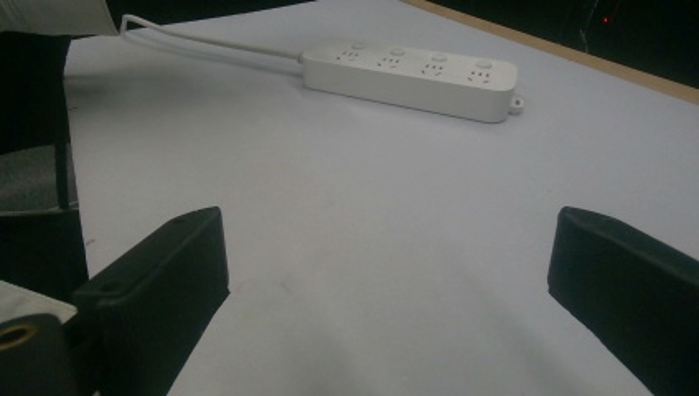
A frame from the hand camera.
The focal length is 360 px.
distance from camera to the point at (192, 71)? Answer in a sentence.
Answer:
The point at (192, 71) has a depth from the camera of 393 mm.
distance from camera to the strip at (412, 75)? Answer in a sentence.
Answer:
The strip at (412, 75) has a depth from the camera of 315 mm.
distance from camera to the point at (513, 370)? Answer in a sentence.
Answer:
The point at (513, 370) has a depth from the camera of 158 mm.
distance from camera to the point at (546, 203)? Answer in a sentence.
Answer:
The point at (546, 203) has a depth from the camera of 239 mm.
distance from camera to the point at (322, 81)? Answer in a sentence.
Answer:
The point at (322, 81) has a depth from the camera of 350 mm.
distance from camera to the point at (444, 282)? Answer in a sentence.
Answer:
The point at (444, 282) has a depth from the camera of 191 mm.
